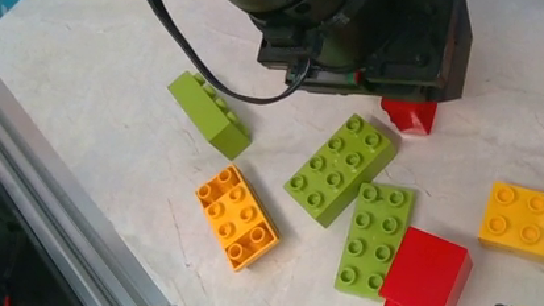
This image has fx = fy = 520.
What is the true 3D distance from the lime green brick at x=382, y=205 to the orange-yellow lego at x=245, y=234 in centimetres? Don't use digits.
eight centimetres
What does the orange-yellow lego at x=245, y=234 measure across in centimetres? Don't use digits.
three centimetres
